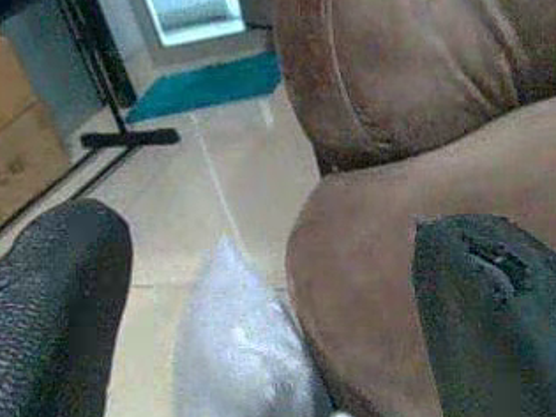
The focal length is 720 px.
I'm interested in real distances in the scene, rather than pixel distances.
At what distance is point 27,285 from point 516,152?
2.195 ft

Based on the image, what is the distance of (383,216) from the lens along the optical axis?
0.669m

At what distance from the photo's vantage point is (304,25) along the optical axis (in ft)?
2.392

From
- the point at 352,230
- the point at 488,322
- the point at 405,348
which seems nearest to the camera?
the point at 488,322

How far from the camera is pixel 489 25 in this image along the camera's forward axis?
76.6 centimetres

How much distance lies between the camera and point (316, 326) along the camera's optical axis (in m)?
0.627

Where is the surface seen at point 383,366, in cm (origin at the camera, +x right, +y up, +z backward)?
(7.8, -11.8, -55.1)

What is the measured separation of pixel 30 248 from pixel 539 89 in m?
0.800

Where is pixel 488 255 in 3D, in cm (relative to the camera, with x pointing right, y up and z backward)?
(2.3, -0.5, -8.4)

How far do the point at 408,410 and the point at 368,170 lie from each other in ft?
1.027

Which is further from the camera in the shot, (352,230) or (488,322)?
(352,230)

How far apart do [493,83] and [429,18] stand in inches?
4.27

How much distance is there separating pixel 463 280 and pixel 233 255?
0.661 meters

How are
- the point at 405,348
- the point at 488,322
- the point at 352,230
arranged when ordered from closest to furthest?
the point at 488,322 → the point at 405,348 → the point at 352,230

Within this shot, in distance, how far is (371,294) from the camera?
59.6cm

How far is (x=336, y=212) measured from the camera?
28.43 inches

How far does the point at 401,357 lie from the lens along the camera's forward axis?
21.33 inches

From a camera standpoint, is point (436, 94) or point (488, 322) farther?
point (436, 94)

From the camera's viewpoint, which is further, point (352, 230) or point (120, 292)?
point (352, 230)

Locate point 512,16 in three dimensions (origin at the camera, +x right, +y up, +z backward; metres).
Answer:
(0.244, 0.201, -0.768)

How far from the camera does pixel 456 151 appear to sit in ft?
2.443

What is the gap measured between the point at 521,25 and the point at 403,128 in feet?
0.546

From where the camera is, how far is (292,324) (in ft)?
2.166
